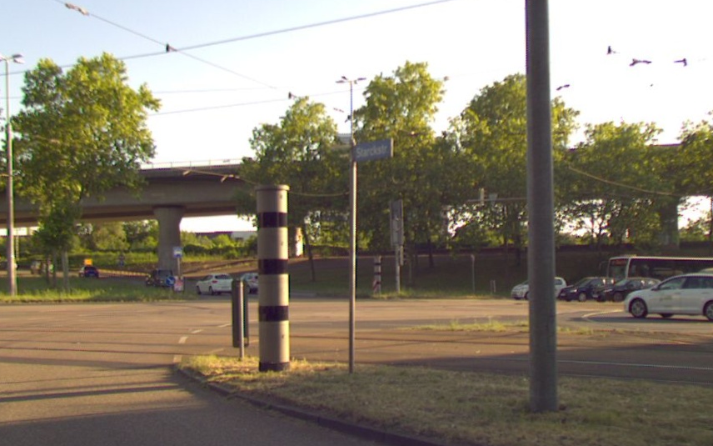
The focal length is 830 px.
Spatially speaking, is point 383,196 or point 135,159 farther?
point 383,196

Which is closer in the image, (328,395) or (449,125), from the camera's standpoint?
(328,395)

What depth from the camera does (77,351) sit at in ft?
48.7

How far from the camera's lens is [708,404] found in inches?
291

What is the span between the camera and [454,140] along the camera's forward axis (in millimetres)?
66658

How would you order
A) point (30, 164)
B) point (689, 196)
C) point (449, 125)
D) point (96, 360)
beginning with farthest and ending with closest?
point (689, 196) → point (449, 125) → point (30, 164) → point (96, 360)

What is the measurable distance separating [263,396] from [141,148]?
53.3 meters

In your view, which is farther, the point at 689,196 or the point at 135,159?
the point at 689,196

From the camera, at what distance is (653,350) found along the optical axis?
502 inches

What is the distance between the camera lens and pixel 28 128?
5727 cm

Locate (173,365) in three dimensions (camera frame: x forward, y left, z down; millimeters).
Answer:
(12228, 2718, 2059)

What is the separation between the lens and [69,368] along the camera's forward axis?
39.9 feet

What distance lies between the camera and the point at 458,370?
10246 millimetres

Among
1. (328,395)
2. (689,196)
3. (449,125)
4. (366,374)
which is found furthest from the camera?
(689,196)

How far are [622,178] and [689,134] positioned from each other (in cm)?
1189

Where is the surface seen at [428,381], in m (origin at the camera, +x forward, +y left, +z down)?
(8.81, -0.78, 1.65)

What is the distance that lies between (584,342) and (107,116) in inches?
1840

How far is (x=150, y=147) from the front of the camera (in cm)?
5855

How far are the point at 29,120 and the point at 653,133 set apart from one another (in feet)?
178

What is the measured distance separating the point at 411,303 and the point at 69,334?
26.3 meters

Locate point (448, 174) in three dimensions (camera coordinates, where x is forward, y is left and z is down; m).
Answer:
(62.43, -6.87, -3.49)

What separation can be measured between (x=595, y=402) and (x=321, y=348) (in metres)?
7.43

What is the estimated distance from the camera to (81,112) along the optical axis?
62389 mm
